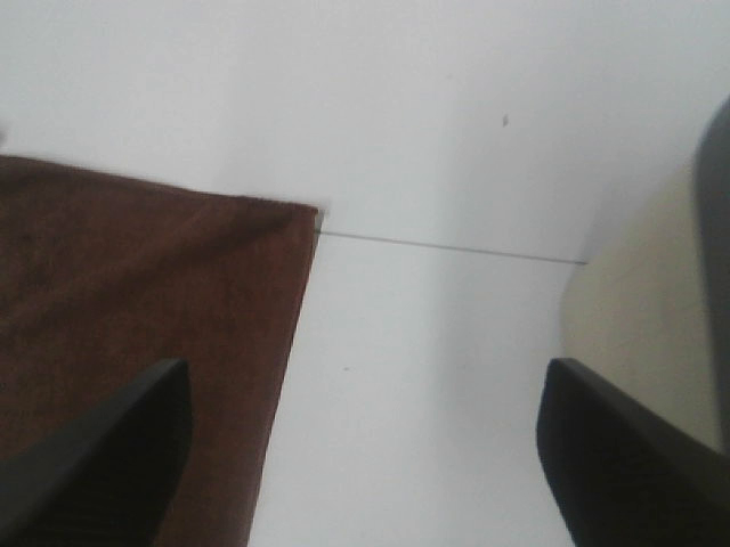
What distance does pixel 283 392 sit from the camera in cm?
37.2

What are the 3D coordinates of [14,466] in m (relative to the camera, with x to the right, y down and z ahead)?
(-0.047, 0.029, 0.078)

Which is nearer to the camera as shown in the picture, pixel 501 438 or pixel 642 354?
pixel 642 354

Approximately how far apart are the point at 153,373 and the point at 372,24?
13.96 inches

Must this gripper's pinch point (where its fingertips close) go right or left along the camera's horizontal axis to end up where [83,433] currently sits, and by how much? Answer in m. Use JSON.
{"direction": "left", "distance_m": 0.042}

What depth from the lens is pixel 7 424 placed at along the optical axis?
14.63 inches

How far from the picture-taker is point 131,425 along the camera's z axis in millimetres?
92

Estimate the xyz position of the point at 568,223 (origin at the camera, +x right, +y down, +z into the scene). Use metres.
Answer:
(0.130, -0.019, 0.366)

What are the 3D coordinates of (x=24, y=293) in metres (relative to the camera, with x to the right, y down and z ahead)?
(-0.228, 0.027, 0.386)

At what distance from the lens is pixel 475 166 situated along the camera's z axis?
37.8 centimetres

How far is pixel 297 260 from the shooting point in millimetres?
375

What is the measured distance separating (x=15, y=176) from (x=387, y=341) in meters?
0.282

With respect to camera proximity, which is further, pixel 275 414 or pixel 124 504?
pixel 275 414

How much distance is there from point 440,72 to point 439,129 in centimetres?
4.2

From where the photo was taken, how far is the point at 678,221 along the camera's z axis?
19.7 centimetres

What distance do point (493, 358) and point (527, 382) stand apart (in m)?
0.026

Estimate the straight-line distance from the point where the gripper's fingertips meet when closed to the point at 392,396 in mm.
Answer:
257

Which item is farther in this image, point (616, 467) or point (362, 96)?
point (362, 96)

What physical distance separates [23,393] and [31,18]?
0.274 metres

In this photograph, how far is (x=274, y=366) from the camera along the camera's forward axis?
1.231 ft

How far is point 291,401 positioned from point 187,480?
3.09 inches

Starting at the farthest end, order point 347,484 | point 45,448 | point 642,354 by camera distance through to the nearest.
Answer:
1. point 347,484
2. point 642,354
3. point 45,448

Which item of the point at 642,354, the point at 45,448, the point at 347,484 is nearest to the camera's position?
the point at 45,448

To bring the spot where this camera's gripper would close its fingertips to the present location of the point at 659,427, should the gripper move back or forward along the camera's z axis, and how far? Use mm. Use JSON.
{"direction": "back", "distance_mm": 30}

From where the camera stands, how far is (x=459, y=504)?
13.76 inches

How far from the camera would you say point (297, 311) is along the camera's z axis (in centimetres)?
38.0

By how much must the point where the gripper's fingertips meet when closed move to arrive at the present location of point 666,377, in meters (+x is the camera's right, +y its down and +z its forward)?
(0.104, 0.012, 0.078)
